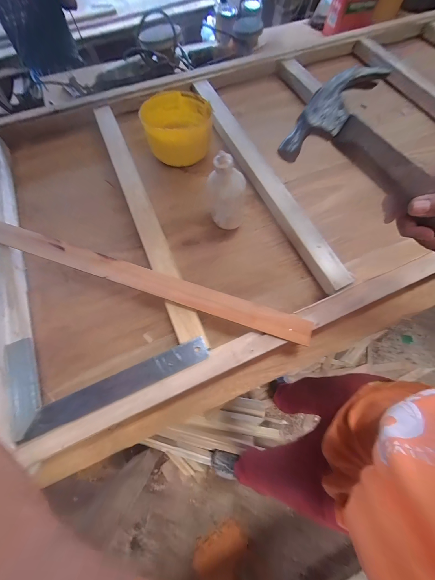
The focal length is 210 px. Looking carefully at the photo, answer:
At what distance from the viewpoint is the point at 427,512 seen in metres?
0.15

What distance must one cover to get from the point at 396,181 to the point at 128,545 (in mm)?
1793

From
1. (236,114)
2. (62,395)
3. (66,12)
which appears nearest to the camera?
(62,395)

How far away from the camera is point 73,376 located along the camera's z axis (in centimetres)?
38.3

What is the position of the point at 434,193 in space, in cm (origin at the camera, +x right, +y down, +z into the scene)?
(23.2, -10.3, 22.7)

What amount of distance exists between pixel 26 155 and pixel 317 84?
0.85m

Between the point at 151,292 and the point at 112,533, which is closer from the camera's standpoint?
the point at 151,292

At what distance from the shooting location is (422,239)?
26.1 cm

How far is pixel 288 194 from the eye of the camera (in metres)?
0.48

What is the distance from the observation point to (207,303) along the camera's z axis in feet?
1.24

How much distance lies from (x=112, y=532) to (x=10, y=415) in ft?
4.52

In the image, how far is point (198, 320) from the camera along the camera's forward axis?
38.1cm

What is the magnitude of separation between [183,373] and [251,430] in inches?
40.29

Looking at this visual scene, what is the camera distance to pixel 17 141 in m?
0.59

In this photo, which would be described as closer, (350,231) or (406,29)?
(350,231)

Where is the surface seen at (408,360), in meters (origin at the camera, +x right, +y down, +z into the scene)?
(1.291, 0.479, 1.446)

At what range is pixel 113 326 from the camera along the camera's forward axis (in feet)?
1.35

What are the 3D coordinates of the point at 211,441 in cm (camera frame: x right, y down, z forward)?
(-3.3, 79.2, 112.2)

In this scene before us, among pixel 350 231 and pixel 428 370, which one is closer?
pixel 350 231

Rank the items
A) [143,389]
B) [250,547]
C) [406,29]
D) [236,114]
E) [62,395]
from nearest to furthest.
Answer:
[143,389], [62,395], [236,114], [406,29], [250,547]

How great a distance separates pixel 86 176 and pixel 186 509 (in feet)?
5.29

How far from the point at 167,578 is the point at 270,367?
1.46 m

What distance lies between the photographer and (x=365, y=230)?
0.49m
